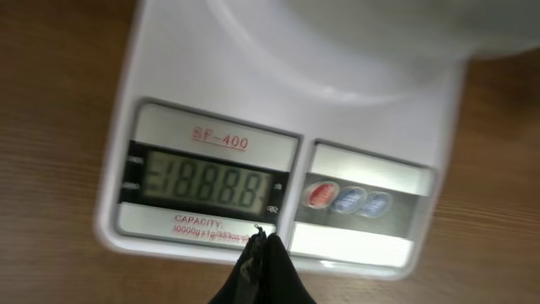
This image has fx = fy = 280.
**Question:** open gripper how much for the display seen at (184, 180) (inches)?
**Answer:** 0.7

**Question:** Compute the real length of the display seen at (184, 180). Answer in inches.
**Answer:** 2.0

